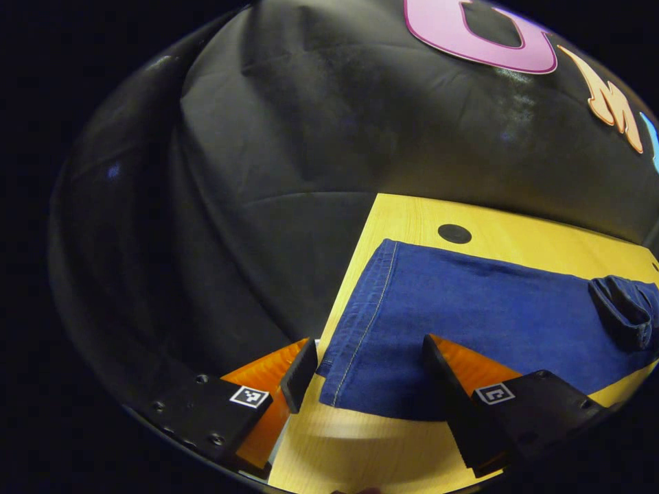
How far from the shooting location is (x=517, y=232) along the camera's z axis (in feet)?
0.902

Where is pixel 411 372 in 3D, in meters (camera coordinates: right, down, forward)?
(0.057, 0.108, 0.132)

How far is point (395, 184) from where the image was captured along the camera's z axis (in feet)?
1.266

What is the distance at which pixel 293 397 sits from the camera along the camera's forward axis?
85mm

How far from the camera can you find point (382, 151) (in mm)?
345

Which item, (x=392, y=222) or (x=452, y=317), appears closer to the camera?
(x=452, y=317)

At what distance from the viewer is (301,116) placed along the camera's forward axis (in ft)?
1.082

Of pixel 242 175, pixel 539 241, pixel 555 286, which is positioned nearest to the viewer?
pixel 555 286

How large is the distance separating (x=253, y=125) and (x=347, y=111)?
17.9 centimetres

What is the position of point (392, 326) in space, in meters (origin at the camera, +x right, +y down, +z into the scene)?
(0.054, 0.081, 0.177)

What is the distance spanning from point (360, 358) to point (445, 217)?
0.986 ft

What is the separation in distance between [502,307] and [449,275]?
0.074 metres

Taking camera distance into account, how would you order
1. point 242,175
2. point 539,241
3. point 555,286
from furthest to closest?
point 242,175, point 539,241, point 555,286

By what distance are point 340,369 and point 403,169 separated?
1.194ft

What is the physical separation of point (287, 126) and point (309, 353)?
0.400 m

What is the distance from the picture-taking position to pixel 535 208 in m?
0.291

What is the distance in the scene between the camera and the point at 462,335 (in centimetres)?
15.3

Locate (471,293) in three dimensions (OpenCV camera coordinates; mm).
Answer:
(145, 55, 187)

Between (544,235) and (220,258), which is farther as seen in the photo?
(220,258)

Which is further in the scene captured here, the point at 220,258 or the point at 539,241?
the point at 220,258

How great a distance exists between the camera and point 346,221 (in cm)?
43.7

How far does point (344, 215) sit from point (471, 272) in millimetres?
279

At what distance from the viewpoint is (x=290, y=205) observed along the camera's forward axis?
1.434 feet
